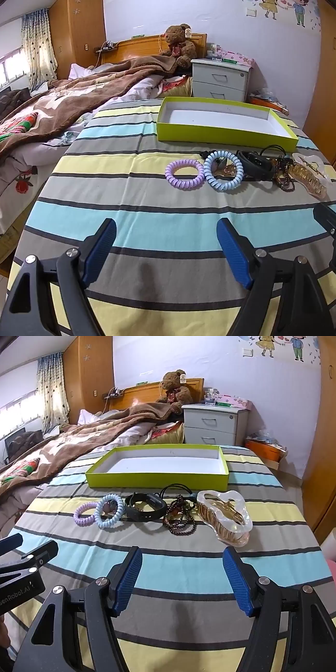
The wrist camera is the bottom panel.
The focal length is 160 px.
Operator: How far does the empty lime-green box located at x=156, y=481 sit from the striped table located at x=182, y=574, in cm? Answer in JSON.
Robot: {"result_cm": 17.0}
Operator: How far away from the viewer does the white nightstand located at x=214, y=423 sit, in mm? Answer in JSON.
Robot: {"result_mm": 934}
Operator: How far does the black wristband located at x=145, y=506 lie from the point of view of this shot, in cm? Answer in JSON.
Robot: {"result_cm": 25.1}
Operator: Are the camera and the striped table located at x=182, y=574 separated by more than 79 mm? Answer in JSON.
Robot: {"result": true}
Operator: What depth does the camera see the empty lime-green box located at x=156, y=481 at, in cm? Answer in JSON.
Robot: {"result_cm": 27.8}
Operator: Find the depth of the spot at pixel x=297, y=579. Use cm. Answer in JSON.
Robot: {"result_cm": 12.3}
